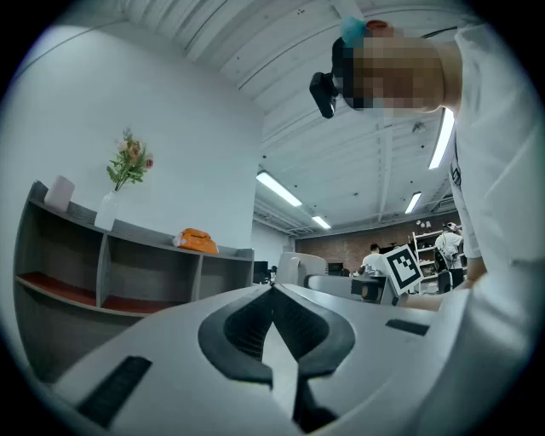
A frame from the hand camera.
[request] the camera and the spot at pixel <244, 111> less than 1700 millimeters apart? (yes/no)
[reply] Yes.
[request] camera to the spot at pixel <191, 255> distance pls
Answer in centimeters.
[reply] 45.8 centimeters.
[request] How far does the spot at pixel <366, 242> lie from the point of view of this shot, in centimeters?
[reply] 418.9 centimeters.
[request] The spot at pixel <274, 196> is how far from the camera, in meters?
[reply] 3.079 meters.
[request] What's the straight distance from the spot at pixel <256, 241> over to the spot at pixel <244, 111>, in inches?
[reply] 140.9 inches.
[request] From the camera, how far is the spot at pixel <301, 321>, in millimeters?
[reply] 70 millimeters.
